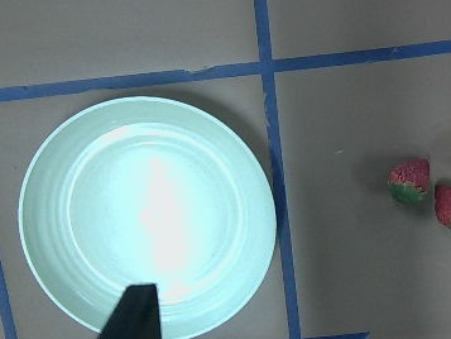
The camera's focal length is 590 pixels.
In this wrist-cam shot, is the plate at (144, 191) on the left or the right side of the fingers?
left
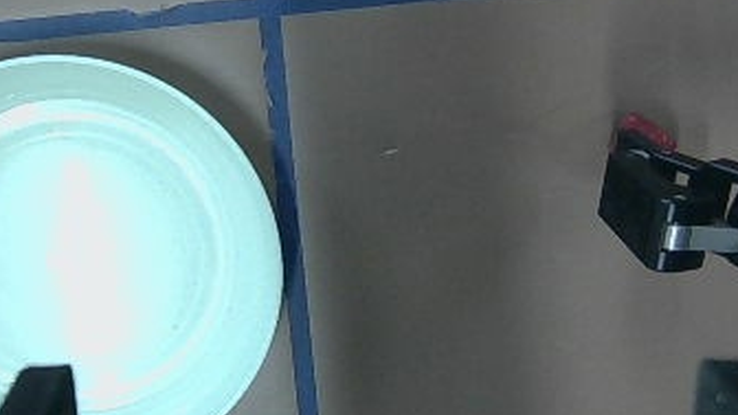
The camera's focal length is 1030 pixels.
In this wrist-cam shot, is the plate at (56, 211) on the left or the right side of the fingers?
left
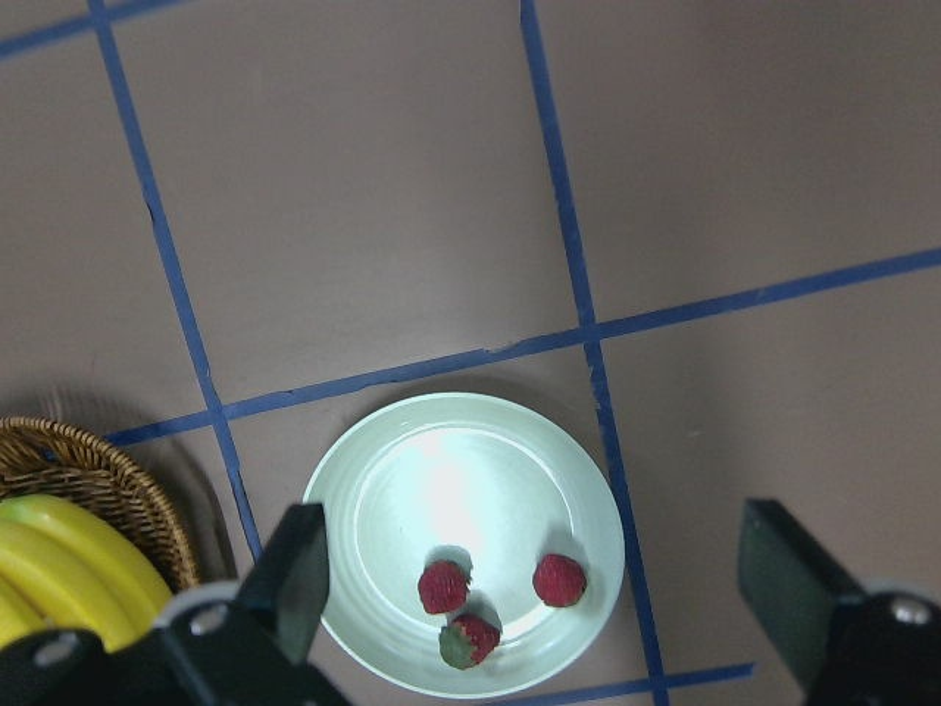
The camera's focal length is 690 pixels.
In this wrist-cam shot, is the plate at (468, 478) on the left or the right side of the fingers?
left
